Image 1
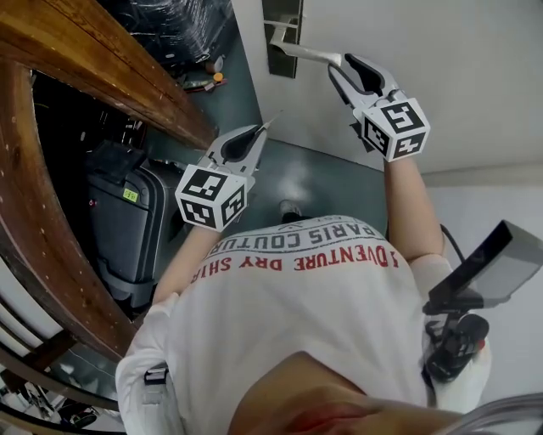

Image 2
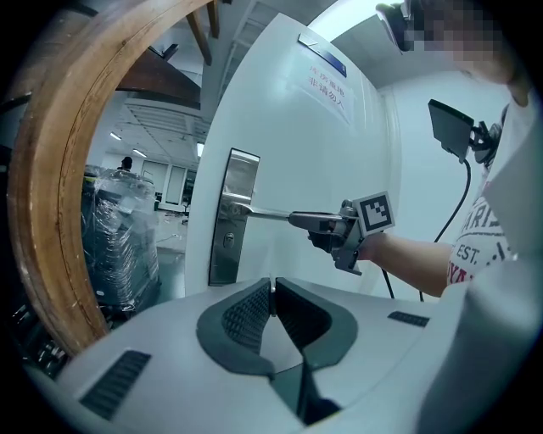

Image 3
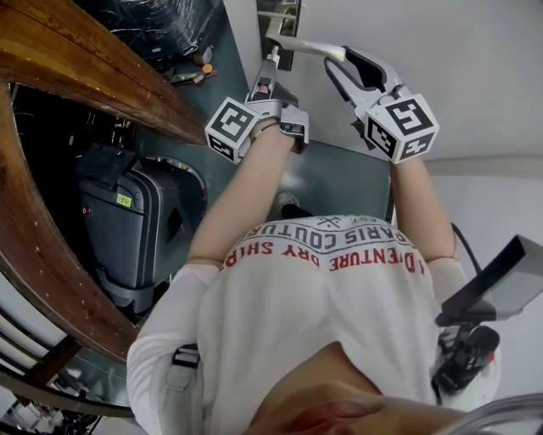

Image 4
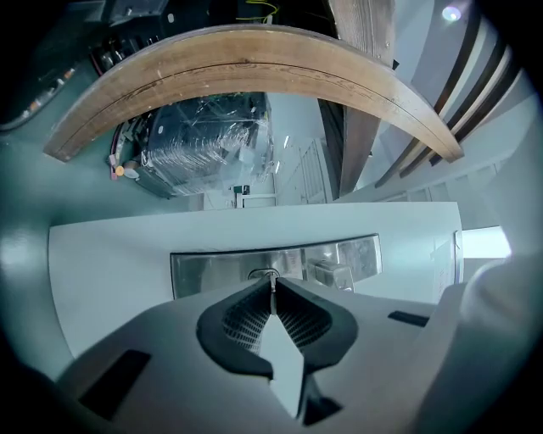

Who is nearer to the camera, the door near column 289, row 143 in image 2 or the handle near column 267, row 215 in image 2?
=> The handle sits closer.
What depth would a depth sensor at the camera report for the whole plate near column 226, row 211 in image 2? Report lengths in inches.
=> Approximately 10.9 inches.
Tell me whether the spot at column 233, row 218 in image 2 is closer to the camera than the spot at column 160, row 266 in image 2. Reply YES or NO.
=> YES
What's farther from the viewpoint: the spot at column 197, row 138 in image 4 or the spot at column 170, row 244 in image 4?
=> the spot at column 197, row 138 in image 4
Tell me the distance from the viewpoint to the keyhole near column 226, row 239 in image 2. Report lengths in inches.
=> Roughly 11.2 inches.
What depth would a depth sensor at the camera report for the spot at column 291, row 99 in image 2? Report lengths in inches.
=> Estimated at 12.0 inches.
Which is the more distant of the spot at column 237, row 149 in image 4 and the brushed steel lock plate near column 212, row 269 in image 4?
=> The spot at column 237, row 149 in image 4 is the more distant one.
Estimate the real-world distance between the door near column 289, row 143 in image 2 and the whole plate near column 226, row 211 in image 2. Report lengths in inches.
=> That's roughly 9.7 inches.
